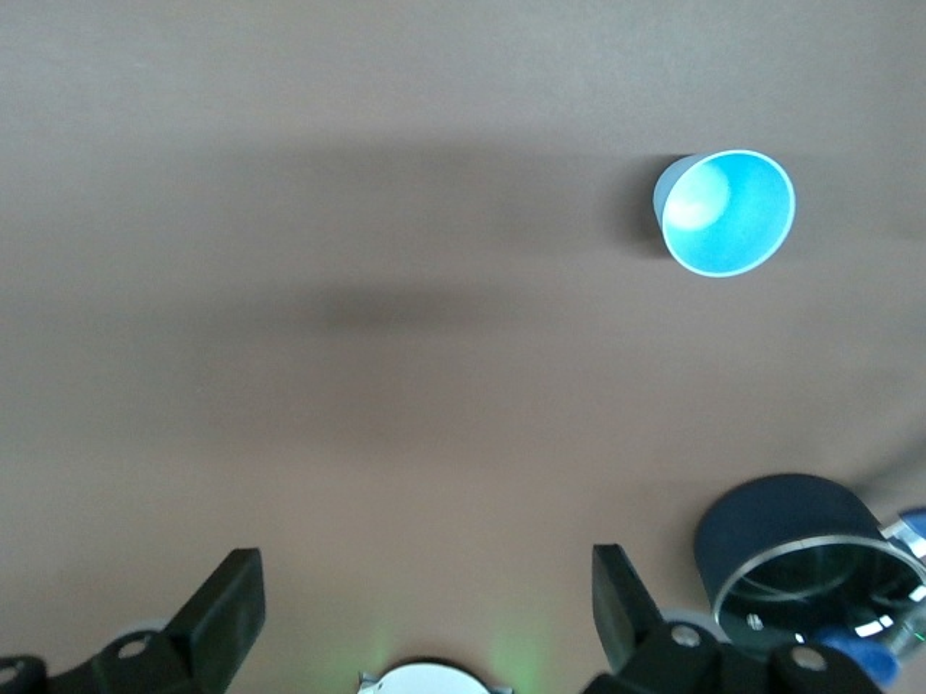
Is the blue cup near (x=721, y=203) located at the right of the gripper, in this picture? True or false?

true

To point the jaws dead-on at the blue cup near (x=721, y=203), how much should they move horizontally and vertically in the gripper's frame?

Shift 0.199 m to the right and 0.137 m up.

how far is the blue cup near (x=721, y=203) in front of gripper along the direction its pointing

0.259 m along the approach axis.

